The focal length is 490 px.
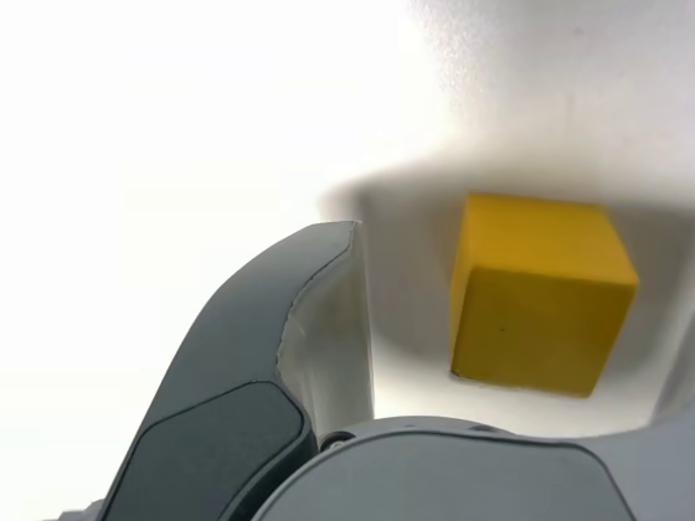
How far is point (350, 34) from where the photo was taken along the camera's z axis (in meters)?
0.125

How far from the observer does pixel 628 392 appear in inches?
7.03

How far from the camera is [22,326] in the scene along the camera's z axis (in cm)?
22.1

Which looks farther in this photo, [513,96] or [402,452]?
[513,96]

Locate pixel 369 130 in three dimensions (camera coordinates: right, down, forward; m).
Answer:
(0.006, -0.037, 0.139)

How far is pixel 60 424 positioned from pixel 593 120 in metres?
0.292

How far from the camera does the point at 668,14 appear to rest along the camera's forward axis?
110mm

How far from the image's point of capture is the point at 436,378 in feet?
0.633

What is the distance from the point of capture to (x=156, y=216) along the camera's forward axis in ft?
0.559

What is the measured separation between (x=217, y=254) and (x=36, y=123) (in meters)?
0.071

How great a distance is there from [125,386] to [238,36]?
176 mm

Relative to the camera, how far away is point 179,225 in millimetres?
171

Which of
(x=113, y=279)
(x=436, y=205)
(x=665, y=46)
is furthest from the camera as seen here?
(x=113, y=279)

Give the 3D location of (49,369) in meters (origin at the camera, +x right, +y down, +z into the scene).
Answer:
(-0.146, 0.053, 0.236)

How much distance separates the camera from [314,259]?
0.101 metres

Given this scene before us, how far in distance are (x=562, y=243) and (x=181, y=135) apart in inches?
4.49

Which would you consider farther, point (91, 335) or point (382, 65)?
point (91, 335)

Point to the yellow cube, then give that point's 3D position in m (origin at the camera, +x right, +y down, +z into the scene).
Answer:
(540, 293), at (0.042, 0.007, 0.103)
